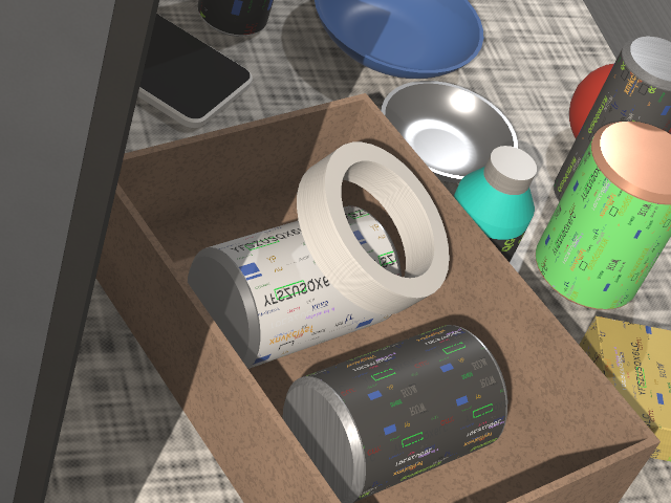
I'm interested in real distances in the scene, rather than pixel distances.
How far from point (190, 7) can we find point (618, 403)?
46.0cm

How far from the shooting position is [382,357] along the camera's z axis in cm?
85.9

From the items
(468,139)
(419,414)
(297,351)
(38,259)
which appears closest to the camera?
(38,259)

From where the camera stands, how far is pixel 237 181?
991 millimetres

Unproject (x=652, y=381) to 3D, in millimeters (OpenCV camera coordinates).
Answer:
(196, 81, 962)

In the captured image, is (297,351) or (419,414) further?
(297,351)

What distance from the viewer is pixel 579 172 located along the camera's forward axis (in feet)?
3.266

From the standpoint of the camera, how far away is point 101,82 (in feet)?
1.286

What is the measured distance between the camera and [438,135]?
111.2 centimetres

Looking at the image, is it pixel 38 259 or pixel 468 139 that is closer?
pixel 38 259

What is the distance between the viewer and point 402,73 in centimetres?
111.6

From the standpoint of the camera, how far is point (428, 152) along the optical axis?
3.596 ft

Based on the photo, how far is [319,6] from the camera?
1136 millimetres

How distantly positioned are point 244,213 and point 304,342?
0.139 m

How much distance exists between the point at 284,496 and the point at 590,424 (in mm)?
198

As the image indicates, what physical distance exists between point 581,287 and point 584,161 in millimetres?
87

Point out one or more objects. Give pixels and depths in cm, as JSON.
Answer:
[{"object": "bowl", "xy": [405, 34], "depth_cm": 118.4}, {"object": "can", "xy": [617, 214], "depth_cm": 97.3}]

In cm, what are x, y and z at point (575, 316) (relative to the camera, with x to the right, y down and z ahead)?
(15.8, 4.3, 102.7)
